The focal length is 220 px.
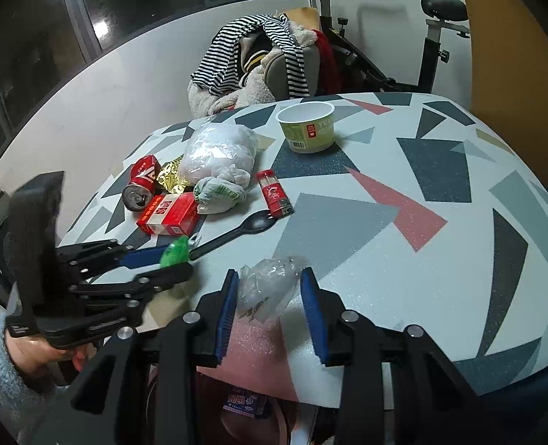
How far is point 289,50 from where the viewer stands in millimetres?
594

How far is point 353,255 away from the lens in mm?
177

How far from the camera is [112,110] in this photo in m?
0.818

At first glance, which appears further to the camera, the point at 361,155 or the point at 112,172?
the point at 112,172

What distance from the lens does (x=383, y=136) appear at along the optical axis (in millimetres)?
290

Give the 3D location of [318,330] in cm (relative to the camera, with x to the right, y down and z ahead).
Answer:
(1.8, 4.2, 7.9)

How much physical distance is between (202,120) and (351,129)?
18.20 inches

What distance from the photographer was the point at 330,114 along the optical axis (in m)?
0.266

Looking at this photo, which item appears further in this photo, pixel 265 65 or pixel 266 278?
pixel 265 65

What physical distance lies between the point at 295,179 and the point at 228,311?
0.207 meters

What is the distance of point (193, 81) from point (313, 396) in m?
1.147

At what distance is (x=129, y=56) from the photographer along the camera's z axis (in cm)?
70.4

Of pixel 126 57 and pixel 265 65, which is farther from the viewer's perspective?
pixel 126 57

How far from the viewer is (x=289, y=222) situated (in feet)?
0.732

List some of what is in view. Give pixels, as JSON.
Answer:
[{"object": "crumpled clear wrapper", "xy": [270, 287]}]

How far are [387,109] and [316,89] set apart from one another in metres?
0.554

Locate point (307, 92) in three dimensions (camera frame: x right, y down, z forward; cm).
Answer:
(12.1, -46.2, 69.3)

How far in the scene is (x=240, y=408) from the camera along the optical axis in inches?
15.07
